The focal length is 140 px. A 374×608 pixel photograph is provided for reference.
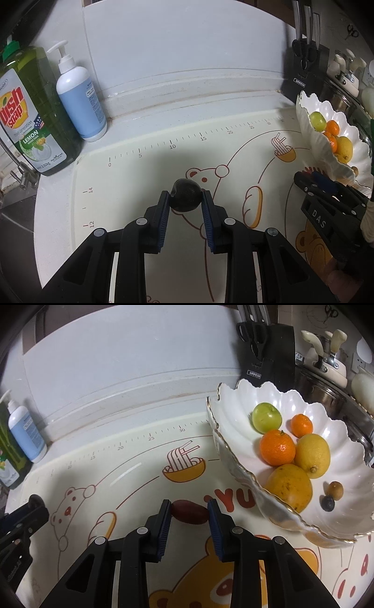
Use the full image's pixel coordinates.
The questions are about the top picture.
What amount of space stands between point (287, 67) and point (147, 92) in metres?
0.453

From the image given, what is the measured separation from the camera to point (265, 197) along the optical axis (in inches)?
6.16

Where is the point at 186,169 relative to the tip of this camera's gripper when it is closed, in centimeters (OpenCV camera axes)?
(0.2, -2.0, 5.5)

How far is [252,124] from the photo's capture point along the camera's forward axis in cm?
24.5

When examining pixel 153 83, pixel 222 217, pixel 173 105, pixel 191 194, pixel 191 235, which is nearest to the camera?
pixel 222 217

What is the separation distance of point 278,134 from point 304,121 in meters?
0.063

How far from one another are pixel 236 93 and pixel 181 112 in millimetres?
165

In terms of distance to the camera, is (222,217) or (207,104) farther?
(207,104)

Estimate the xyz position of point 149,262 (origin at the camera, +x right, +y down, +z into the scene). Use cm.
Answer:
(-3.7, 10.6, 11.5)

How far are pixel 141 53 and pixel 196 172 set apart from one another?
9.12 inches

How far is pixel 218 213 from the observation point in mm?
86

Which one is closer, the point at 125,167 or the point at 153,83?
the point at 125,167

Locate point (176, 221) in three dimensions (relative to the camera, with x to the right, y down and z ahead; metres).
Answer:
(-0.009, 0.068, 0.144)

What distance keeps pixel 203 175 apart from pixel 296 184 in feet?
0.445

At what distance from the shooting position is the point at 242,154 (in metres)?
0.200

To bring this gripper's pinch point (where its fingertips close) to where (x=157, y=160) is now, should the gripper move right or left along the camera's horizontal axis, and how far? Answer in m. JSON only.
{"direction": "left", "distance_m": 0.039}

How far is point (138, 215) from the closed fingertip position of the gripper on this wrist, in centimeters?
6.3

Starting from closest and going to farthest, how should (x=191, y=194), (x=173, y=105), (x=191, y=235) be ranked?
(x=191, y=194) → (x=191, y=235) → (x=173, y=105)

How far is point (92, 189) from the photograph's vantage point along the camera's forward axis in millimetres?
166

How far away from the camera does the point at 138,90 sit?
24.9 cm

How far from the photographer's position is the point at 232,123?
24.5 cm

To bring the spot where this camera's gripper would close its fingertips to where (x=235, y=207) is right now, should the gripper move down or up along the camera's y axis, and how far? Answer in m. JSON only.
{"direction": "down", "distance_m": 0.022}

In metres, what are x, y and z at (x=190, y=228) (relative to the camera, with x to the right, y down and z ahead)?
(0.006, 0.075, 0.139)

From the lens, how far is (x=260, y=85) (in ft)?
1.099

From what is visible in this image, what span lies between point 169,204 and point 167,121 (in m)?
0.173

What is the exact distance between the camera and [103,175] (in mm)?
181

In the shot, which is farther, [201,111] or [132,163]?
[201,111]
